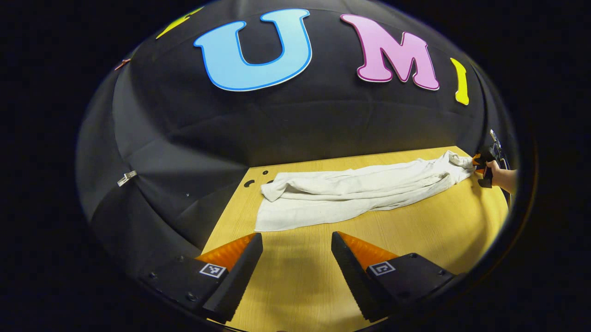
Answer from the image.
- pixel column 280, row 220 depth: 33.8 cm
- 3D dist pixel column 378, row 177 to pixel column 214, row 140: 56.2 cm
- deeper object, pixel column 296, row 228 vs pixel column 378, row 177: pixel column 378, row 177
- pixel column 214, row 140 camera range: 46.1 cm
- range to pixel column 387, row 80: 29.0 cm
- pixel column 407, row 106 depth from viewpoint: 35.6 cm
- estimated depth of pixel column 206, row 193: 55.0 cm
